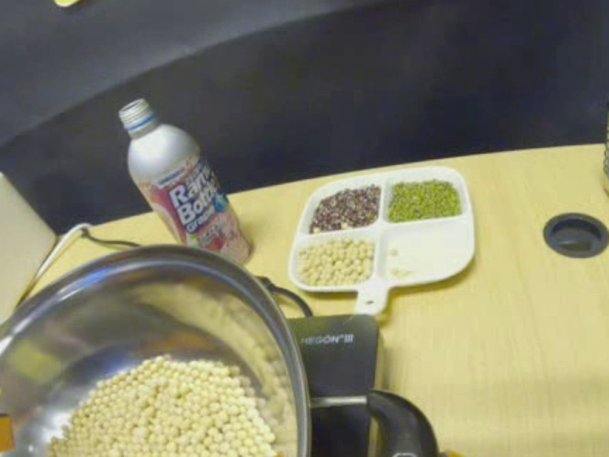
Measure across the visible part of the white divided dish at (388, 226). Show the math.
Physical size ≈ 16.1 cm
Edges: (290, 251), (475, 232)
Apparent size = √((475 − 290)² + (251 − 232)²) = 186 px
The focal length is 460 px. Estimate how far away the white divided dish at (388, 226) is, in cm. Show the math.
Distance = focal length × physical size / apparent size = 460 × 16.1 / 186 = 39.8 cm
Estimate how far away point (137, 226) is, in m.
0.557
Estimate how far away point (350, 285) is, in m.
0.346
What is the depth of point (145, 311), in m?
0.253
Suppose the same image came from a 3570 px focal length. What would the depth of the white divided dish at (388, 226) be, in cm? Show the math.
Distance = focal length × physical size / apparent size = 3570 × 16.1 / 186 = 309.0 cm
